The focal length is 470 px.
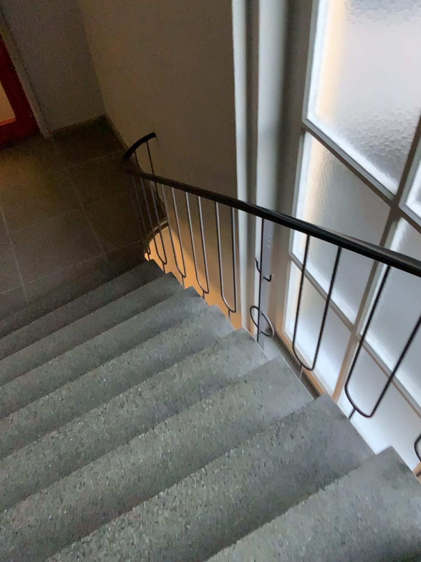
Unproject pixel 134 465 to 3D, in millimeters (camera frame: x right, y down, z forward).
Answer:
(-314, 787, 1946)

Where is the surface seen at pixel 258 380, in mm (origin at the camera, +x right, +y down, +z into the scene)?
(228, 485, 2180)

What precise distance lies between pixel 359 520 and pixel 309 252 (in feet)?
4.53

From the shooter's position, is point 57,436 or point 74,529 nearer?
point 74,529

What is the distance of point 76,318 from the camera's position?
3375mm

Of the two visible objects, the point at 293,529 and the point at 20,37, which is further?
the point at 20,37

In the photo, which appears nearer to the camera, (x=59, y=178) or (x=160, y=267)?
(x=160, y=267)

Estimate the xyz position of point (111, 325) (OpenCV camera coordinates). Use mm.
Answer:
(-653, 332, 3139)

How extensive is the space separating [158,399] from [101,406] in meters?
0.31

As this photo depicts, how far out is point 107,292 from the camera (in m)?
3.63

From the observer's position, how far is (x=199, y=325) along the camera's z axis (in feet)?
9.28

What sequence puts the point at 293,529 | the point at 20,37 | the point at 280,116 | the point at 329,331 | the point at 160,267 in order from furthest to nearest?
the point at 20,37 → the point at 160,267 → the point at 329,331 → the point at 280,116 → the point at 293,529

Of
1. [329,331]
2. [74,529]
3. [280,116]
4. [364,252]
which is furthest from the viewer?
[329,331]

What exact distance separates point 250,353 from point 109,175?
3093 mm

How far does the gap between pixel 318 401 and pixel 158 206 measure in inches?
85.2

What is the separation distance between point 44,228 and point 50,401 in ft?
7.62

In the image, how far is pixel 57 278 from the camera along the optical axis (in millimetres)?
3996

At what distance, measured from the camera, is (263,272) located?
9.71 feet

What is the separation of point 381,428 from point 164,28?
2417 millimetres

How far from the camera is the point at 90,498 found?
1884 mm

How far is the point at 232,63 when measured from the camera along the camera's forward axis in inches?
78.7

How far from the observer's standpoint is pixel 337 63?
196 centimetres

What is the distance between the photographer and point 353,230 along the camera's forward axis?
7.08ft
